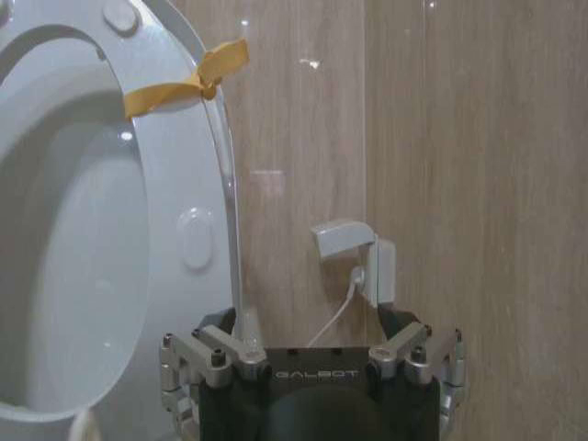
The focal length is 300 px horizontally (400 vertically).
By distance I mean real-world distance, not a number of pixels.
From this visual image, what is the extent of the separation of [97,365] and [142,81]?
26.3 cm

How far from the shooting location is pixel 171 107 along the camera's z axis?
0.309m

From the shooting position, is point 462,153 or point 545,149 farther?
point 462,153

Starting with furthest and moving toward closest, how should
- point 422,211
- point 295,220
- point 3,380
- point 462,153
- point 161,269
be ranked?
point 295,220 > point 422,211 > point 462,153 > point 3,380 > point 161,269

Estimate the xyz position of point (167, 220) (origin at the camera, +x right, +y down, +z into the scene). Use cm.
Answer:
(-12.3, -0.4, 28.3)

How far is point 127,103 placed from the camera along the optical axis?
1.004ft

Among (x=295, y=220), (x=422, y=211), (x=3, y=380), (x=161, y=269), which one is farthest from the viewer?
(x=295, y=220)

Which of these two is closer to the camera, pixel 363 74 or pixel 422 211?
pixel 422 211

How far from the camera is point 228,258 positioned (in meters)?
0.275

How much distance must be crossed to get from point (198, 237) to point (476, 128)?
0.389 m

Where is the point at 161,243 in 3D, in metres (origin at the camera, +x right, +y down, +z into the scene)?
(-0.127, 0.013, 0.278)

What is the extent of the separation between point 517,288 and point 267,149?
509 millimetres

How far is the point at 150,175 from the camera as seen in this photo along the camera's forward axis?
292 millimetres

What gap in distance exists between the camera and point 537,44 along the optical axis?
329 mm

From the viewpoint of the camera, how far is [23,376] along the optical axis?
34.8cm

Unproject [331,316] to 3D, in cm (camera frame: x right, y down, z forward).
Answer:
(7.8, 15.8, 68.9)

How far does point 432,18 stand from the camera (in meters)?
0.525

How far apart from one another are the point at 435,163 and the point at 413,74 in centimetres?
15.8

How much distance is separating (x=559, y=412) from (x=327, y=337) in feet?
1.423

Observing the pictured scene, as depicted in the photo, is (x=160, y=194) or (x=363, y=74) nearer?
(x=160, y=194)

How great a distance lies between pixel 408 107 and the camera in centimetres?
60.4

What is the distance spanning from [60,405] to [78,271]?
0.119 meters

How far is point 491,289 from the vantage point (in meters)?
0.390
